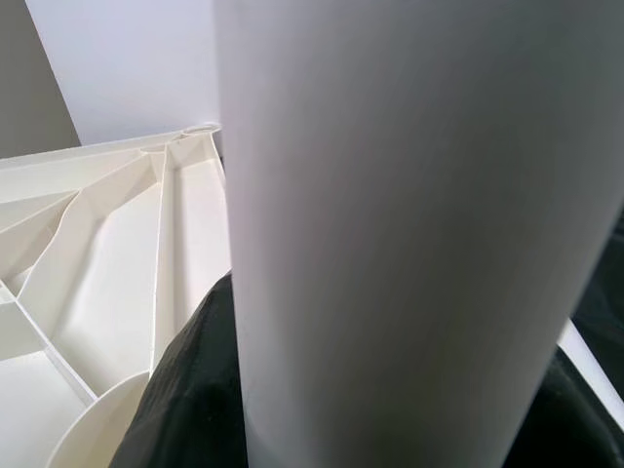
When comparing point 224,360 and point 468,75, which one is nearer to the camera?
point 468,75

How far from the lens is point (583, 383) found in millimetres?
62

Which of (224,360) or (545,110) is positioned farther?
(224,360)

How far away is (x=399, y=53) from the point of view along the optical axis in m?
0.039

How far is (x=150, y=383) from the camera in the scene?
0.061 metres

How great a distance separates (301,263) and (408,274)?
0.044 feet

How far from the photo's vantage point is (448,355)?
54mm

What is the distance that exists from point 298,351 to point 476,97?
39mm

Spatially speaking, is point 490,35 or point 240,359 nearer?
point 490,35

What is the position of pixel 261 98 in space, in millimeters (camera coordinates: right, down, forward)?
(-6, -15, 46)

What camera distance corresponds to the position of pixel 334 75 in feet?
0.136

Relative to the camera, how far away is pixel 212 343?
6.2 cm

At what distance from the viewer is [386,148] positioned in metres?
0.043

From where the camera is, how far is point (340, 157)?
0.146 feet

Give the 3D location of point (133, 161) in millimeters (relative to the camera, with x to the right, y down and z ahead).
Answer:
(-167, -63, 367)

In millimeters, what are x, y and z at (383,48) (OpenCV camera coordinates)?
(7, -18, 39)

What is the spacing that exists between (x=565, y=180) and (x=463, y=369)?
0.028 meters

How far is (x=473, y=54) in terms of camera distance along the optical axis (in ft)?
0.128

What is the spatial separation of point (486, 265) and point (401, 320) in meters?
0.013
